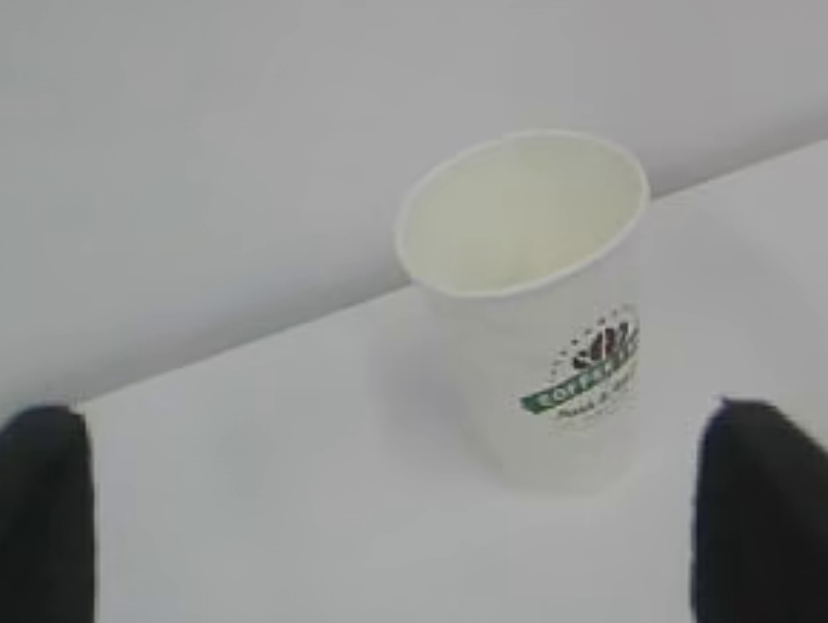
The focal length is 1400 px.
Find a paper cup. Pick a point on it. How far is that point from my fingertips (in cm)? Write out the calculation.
Where the fingertips would meet: pixel (392, 510), depth ≈ 12.0 cm
Paper cup: pixel (515, 235), depth ≈ 52.8 cm
Forward = object depth - fingertip depth = 52.8 - 12.0 = 40.8 cm
Right of the fingertips ≈ 5.4 cm
Down from the fingertips ≈ 0.4 cm
Straight-line distance = √(forward² + right² + down²) = √(40.8² + 5.4² + 0.4²) = 41.2 cm
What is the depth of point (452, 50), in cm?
59.6
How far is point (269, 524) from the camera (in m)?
0.54
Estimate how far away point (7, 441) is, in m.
0.11
